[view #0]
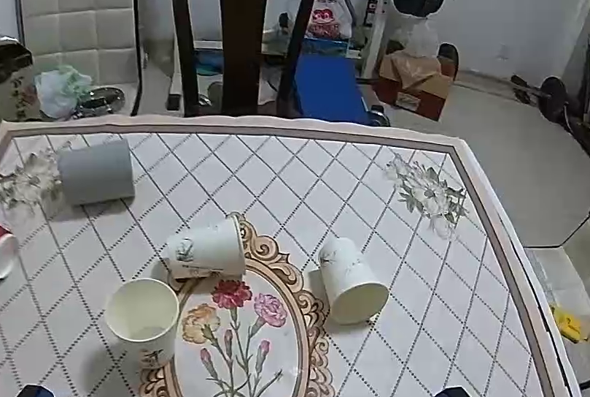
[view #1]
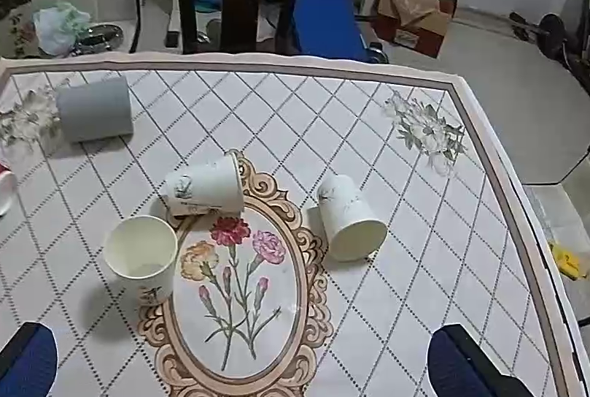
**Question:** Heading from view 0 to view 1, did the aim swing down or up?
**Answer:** down

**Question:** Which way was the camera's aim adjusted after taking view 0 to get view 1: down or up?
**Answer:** down

